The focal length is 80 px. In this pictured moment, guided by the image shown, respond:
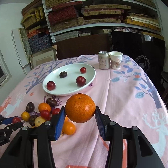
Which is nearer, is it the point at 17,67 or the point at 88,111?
the point at 88,111

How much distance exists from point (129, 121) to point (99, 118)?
150 millimetres

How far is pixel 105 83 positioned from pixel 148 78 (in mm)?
213

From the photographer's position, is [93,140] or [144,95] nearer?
[93,140]

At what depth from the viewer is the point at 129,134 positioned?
5.7 cm

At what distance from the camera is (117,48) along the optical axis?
0.93m

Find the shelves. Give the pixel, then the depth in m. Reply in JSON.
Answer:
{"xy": [93, 25], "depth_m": 0.898}

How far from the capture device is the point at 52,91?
32.4cm

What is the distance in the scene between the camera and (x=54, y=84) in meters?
0.33

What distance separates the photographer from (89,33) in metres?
1.03

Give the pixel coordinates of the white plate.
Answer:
(90, 77)

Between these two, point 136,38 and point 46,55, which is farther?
point 46,55

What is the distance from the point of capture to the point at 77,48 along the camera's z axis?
43.93 inches

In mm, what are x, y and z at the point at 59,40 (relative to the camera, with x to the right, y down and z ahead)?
(-399, -717, 1138)

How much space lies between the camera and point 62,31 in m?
1.00

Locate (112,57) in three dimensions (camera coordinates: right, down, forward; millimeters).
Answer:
(140, -133, 358)

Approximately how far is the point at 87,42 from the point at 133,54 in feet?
2.21

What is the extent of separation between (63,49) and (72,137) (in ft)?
4.07

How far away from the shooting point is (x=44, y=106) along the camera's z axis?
8.77 inches
